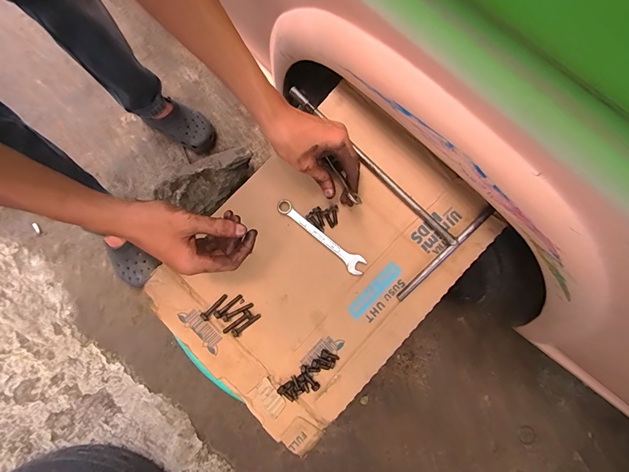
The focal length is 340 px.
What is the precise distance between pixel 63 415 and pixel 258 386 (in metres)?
0.756

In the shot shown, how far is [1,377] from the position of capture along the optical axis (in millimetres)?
873

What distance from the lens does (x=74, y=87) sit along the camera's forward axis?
100.1cm

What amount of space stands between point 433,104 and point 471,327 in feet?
2.316

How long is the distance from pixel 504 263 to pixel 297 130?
35.7 centimetres

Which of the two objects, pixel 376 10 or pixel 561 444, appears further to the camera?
pixel 561 444

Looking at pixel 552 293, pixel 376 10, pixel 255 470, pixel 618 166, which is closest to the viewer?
pixel 618 166

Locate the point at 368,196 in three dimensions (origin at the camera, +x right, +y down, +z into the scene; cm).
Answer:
(7.3, -5.3, 46.1)

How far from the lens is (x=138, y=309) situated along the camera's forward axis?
0.889 metres

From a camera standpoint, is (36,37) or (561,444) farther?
(36,37)

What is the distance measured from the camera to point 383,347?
42.7cm

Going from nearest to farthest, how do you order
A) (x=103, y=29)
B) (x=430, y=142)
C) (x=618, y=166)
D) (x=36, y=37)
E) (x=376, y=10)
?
(x=618, y=166)
(x=376, y=10)
(x=430, y=142)
(x=103, y=29)
(x=36, y=37)

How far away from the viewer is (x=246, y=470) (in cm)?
82.8

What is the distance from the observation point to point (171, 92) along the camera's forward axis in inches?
40.09

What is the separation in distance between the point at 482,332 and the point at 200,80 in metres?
1.055

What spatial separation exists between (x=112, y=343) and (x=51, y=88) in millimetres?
759

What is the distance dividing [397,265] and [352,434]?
0.598 m

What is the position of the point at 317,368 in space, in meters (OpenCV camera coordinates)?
(0.004, 0.163, 0.422)

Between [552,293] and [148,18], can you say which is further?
[148,18]

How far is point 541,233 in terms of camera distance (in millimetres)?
351

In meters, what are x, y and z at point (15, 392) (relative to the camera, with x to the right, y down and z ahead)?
(-0.759, 0.397, 0.866)

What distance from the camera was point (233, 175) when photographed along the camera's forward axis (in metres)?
0.891

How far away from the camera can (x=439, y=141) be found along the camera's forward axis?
1.200ft
